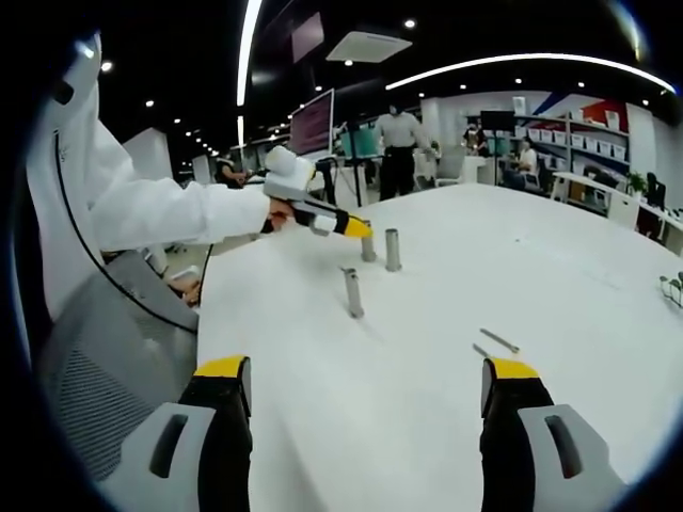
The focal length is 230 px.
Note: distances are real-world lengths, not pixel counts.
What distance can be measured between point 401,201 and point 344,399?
2.259ft

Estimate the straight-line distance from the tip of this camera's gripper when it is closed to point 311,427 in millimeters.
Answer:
89

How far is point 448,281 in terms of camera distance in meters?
0.310

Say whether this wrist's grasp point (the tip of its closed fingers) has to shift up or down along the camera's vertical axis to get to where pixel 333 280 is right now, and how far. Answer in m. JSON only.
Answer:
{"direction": "up", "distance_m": 0.033}

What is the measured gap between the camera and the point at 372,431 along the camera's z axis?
0.141 metres

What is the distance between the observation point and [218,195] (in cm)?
27.6

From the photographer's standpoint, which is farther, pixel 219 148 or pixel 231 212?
pixel 219 148

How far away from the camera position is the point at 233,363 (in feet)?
0.413

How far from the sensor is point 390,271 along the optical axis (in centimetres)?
35.5

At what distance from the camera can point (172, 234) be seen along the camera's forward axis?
238 millimetres

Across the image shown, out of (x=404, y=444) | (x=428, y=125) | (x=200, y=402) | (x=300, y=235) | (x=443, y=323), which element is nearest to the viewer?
(x=200, y=402)

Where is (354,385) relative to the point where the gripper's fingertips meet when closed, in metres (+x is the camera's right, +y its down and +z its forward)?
(-0.006, 0.051, 0.059)

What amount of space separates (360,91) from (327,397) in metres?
2.016

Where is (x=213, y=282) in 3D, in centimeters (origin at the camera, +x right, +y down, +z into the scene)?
(-29.4, 4.2, 39.9)

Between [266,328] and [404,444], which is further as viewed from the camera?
[266,328]

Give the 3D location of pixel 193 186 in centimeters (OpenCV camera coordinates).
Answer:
(-23.4, -10.8, 25.0)

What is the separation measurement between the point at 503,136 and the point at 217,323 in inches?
219.01

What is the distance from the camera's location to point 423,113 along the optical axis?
4.761 meters

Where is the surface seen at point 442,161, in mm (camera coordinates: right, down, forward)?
(899, -1053, 2108)

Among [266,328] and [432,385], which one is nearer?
[432,385]

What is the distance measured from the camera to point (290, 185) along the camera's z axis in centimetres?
29.9

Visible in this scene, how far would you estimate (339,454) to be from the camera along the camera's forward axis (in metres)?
0.124

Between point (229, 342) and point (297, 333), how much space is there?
0.307 ft

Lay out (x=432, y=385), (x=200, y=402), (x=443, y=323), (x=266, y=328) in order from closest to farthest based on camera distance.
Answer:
1. (x=200, y=402)
2. (x=432, y=385)
3. (x=443, y=323)
4. (x=266, y=328)

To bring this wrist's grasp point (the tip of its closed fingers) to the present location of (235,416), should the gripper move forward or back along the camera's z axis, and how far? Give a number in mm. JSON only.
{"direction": "back", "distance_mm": 38}

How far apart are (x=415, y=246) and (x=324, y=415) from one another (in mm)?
337

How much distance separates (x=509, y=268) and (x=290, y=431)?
0.370m
